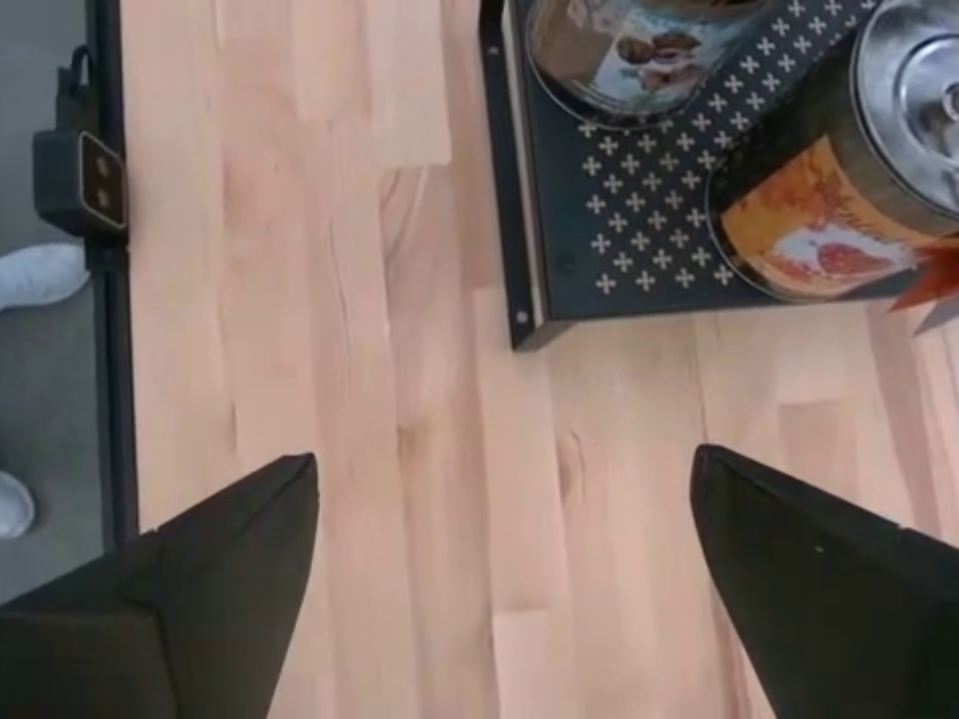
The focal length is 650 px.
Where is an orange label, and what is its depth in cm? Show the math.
Position in the image: (812, 236)
Opposite edges: (764, 179), (874, 279)
Apparent size = √((874 - 764)² + (279 - 179)²) = 149 px
Physical size ≈ 5.0 cm
Depth = focal length · physical size / apparent size = 650 · 5.0 / 149 = 21.8 cm
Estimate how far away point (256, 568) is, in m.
0.08
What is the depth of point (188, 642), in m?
0.06
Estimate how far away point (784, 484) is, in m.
0.09
